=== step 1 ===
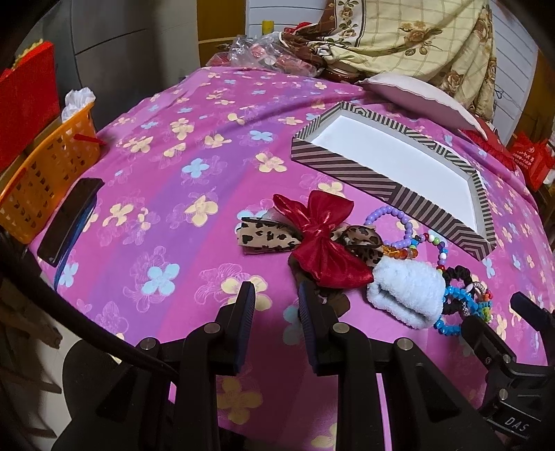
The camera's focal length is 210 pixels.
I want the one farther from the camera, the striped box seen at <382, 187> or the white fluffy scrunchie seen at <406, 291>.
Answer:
The farther one is the striped box.
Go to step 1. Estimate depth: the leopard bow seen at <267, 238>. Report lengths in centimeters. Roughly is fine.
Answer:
Its depth is about 18 cm.
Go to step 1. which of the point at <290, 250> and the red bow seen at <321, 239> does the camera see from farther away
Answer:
That's the point at <290, 250>.
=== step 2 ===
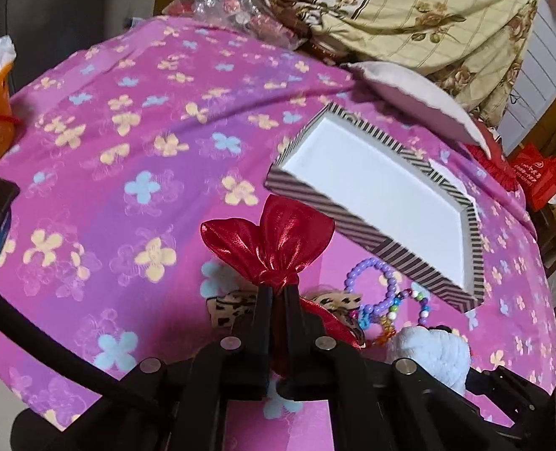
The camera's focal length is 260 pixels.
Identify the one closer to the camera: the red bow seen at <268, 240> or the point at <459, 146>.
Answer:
Should be the red bow seen at <268, 240>.
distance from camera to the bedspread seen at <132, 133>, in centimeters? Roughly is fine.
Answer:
That's 27 cm.
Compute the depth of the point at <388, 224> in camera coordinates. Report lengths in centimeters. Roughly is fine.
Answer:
32 cm, roughly.
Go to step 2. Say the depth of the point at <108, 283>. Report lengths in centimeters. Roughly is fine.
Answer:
Looks like 18 cm.
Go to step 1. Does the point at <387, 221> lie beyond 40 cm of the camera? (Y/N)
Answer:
N
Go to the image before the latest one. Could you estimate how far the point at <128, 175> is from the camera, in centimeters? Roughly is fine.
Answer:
That's 26 cm.
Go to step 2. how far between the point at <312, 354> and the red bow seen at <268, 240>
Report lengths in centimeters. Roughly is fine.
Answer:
Roughly 8 cm.
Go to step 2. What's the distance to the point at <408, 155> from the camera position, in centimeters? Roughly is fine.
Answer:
I'd estimate 40 cm.
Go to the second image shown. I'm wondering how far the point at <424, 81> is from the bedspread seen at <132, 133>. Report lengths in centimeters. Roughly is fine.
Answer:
Close to 65 cm.
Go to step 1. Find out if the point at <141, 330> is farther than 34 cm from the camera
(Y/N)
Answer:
N
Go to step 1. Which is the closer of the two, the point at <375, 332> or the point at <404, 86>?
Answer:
The point at <375, 332> is the nearer one.
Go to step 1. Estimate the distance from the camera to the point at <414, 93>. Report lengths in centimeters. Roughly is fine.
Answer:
Maybe 39 cm.
